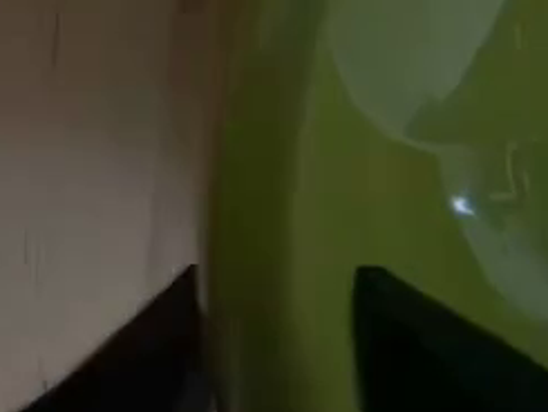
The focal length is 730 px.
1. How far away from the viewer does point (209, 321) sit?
approx. 8.7 centimeters
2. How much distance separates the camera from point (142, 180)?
approx. 13.8 centimeters
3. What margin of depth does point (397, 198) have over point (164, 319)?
approx. 4.8 centimeters
